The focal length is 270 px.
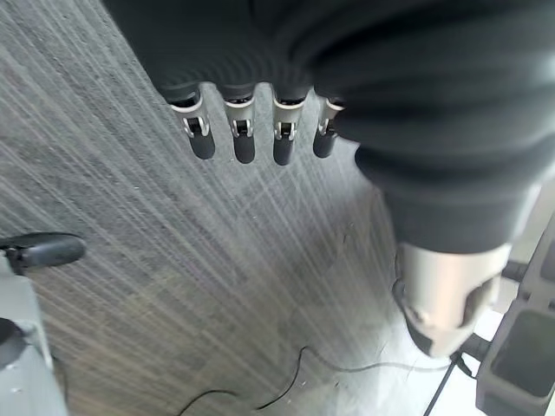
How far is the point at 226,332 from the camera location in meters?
0.844

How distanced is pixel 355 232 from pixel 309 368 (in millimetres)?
625

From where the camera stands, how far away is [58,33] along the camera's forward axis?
1.478ft

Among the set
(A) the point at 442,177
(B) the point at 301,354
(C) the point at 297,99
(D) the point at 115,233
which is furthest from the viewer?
(B) the point at 301,354

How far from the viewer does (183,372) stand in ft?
2.549

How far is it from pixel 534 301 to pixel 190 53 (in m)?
1.032

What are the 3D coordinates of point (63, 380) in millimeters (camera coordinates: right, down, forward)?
(-485, 349, 586)

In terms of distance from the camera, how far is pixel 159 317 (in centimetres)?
69.5

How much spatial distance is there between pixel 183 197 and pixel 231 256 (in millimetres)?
231

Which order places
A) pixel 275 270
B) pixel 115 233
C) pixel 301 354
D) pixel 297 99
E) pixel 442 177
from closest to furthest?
pixel 442 177 → pixel 297 99 → pixel 115 233 → pixel 275 270 → pixel 301 354

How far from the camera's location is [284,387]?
1091mm

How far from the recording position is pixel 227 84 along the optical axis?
0.085m

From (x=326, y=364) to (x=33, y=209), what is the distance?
1.214 m

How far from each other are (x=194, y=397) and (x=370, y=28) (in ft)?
3.287

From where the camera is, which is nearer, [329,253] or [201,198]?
[201,198]

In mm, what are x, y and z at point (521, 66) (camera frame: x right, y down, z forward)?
(35, -23, 40)

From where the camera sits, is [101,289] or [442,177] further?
[101,289]

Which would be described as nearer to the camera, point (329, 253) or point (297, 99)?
point (297, 99)

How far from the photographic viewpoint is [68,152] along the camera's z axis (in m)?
0.501

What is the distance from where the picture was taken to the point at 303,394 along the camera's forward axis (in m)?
1.189

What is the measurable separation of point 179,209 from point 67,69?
32.6 cm

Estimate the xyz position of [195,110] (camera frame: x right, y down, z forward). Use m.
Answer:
(-0.041, -0.052, 0.124)

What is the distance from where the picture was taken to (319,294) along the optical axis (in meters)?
1.109
